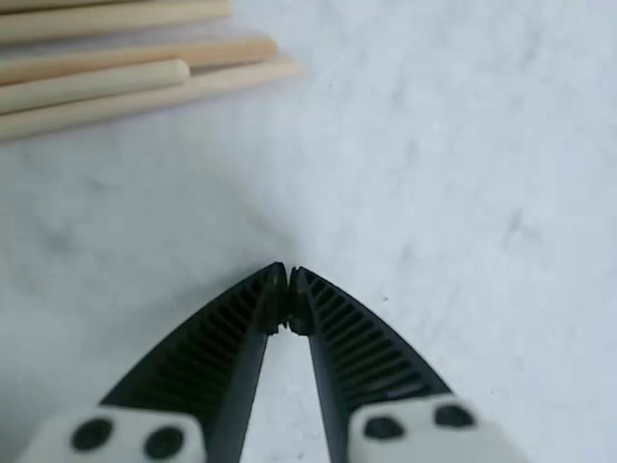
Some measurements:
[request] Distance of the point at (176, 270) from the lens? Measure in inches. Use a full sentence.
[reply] The depth of the point at (176, 270) is 5.3 in.
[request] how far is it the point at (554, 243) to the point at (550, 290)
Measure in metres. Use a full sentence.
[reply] The Euclidean distance from the point at (554, 243) to the point at (550, 290) measures 0.020 m.
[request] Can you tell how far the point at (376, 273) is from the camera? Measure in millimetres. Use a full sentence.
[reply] The point at (376, 273) has a depth from the camera of 156 mm.
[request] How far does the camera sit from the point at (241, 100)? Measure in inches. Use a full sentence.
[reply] In camera coordinates, the point at (241, 100) has a depth of 5.3 in.
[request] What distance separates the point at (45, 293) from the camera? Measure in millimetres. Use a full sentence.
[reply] The depth of the point at (45, 293) is 125 mm.
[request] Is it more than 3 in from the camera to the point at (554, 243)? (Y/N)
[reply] Y
